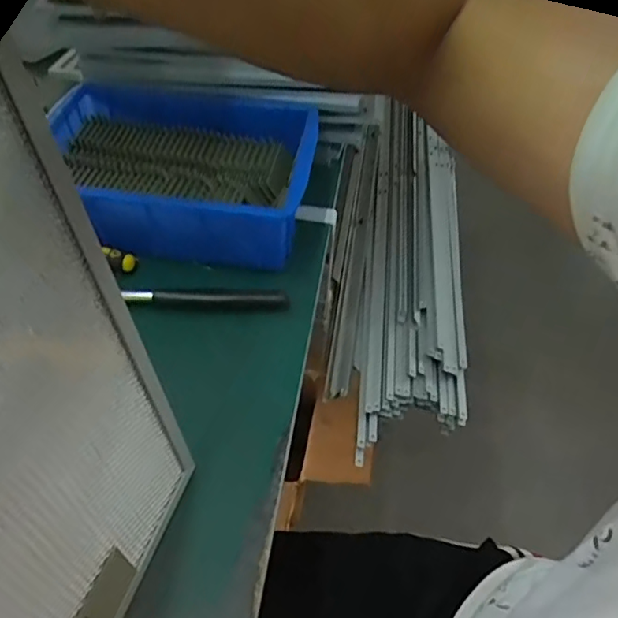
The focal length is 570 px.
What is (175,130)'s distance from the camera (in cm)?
67.8

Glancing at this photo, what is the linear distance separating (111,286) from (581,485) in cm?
98.8

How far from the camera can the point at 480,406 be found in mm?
1015

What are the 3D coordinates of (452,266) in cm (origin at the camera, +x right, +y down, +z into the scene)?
(20.7, -6.1, 81.8)

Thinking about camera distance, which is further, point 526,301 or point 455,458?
point 455,458

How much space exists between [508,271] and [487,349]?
0.648 ft

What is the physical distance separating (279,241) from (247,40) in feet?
0.98

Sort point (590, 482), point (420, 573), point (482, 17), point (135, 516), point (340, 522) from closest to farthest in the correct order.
point (482, 17) < point (135, 516) < point (420, 573) < point (590, 482) < point (340, 522)

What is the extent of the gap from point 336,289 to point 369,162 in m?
0.33

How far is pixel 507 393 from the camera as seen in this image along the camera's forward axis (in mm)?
975

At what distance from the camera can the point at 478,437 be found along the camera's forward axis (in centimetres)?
103.9

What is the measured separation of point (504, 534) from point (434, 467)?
204 millimetres

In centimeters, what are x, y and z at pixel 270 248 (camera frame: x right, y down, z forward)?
(-3.9, -6.1, 57.9)

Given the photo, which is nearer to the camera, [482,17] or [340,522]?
[482,17]

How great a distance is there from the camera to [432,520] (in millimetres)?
1179

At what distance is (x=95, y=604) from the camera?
350mm

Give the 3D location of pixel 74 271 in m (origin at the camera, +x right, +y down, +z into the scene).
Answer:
(-0.118, -0.019, 0.287)

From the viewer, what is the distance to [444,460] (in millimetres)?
1099

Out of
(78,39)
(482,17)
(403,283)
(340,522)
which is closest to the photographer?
(482,17)

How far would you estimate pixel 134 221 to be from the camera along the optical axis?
0.57 meters

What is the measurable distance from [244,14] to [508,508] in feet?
3.52

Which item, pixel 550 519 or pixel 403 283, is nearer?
pixel 403 283

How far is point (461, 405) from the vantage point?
67.7cm
